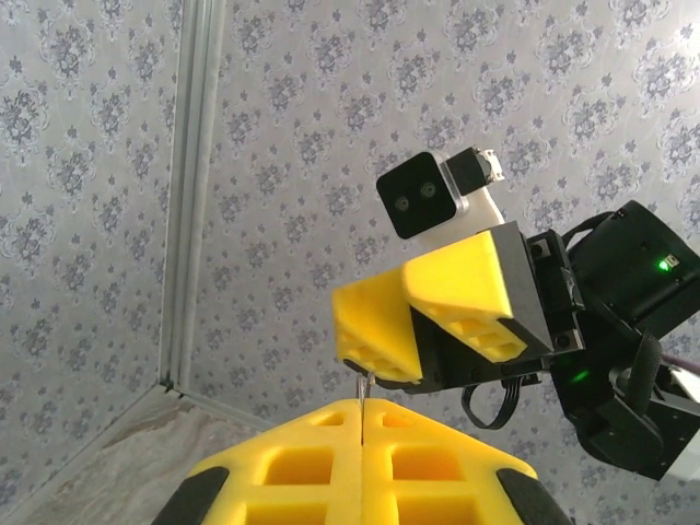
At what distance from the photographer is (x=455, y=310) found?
0.150m

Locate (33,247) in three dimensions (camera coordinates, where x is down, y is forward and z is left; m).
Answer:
(-0.017, 0.469, 0.356)

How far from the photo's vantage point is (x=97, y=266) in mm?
573

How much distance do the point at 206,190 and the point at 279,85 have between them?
210 mm

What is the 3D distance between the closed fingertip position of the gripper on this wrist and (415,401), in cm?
68.6

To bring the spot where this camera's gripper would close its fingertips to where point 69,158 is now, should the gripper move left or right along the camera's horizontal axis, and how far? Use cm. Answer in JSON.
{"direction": "left", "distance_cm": 32.3}

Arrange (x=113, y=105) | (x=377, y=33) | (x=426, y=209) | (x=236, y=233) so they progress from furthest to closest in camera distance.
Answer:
1. (x=236, y=233)
2. (x=377, y=33)
3. (x=113, y=105)
4. (x=426, y=209)

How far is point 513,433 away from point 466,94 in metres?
0.541

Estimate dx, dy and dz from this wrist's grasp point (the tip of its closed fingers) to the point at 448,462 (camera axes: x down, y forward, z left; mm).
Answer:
(-3, -23, -14)

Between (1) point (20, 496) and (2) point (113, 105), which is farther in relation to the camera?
(1) point (20, 496)

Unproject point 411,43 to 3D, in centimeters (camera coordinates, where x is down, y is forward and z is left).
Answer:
(-28.4, 55.0, -7.3)

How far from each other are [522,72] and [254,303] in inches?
21.32

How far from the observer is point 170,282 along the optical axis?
74.3 centimetres

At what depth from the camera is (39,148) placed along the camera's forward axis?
0.440 metres

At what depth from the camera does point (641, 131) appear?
1.709ft

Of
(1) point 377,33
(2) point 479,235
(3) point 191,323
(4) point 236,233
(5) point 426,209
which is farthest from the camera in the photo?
(3) point 191,323

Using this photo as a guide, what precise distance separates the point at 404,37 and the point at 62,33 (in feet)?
1.254

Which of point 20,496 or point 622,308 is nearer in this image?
point 622,308

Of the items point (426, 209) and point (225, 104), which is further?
point (225, 104)

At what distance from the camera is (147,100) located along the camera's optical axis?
22.23 inches

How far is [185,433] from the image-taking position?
2.332 feet

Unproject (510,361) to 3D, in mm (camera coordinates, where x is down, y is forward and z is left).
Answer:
(41, 176, -64)

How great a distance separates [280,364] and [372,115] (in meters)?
0.465

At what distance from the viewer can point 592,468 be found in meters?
0.698

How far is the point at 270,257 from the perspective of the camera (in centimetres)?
71.3

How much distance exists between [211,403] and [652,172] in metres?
0.816

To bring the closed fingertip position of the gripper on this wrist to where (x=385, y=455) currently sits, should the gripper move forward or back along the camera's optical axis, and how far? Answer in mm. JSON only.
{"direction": "back", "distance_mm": 24}
